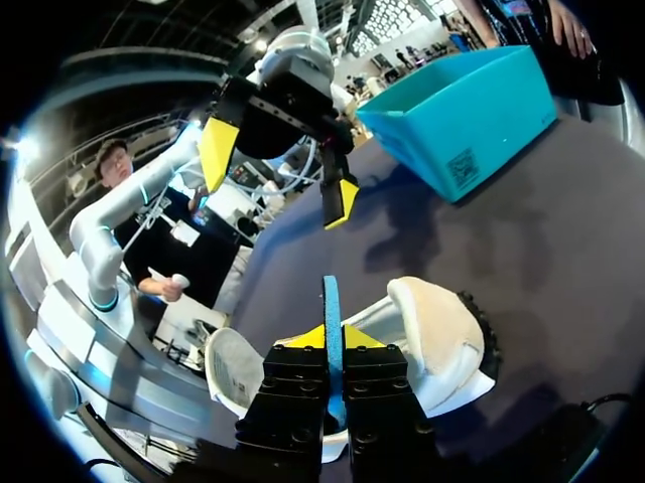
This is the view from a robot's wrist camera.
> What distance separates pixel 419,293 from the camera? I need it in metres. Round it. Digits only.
0.09
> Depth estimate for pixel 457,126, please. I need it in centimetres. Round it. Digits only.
19
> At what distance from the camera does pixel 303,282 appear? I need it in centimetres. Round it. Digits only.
41
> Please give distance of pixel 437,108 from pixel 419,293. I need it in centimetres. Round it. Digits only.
21
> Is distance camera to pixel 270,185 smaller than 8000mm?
yes
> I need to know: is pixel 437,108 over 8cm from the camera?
yes
